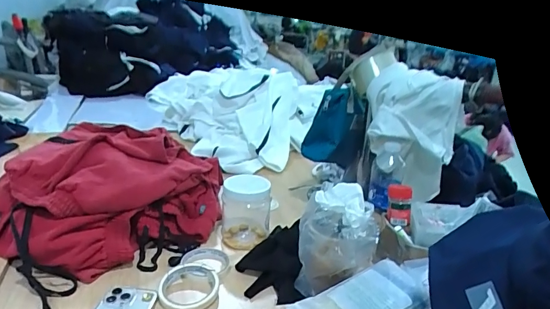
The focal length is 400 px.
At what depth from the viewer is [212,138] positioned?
1.30 m

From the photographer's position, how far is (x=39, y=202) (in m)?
0.68

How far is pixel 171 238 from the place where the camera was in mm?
756

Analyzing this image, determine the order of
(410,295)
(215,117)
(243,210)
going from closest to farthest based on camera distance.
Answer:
(410,295) < (243,210) < (215,117)

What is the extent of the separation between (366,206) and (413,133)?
268 mm

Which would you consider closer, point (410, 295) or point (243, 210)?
point (410, 295)

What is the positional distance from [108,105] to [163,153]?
1.11m

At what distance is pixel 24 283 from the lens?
0.63 m

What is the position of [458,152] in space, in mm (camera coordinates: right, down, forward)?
(408, -5, 882)

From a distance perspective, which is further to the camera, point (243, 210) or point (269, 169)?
point (269, 169)

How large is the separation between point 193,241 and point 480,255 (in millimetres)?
518

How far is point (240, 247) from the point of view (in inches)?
30.16

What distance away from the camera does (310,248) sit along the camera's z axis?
0.58 metres

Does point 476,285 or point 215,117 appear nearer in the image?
point 476,285

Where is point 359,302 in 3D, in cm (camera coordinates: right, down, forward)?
(11.1, 19.4, 51.8)

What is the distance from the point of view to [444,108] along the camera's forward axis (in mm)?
747

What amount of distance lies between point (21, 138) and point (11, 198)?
1.713 feet

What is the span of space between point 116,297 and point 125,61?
139.5cm

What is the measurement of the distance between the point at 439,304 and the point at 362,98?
1.780 ft

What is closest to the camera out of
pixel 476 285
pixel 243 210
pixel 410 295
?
pixel 476 285

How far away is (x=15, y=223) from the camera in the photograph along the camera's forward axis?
669mm

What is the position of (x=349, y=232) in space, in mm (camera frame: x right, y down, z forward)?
(101, 105, 537)

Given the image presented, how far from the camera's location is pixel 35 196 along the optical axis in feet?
2.26
